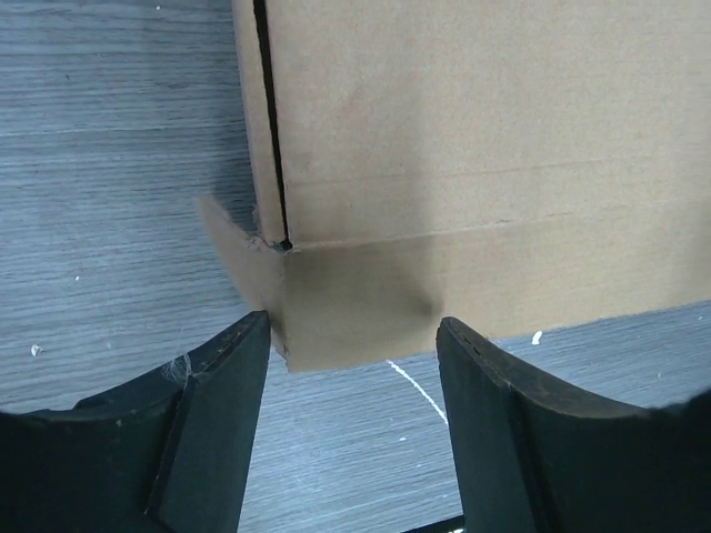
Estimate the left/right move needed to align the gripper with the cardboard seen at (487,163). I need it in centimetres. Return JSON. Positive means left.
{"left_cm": -4.4}
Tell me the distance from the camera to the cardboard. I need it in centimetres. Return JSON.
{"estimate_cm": 13.8}
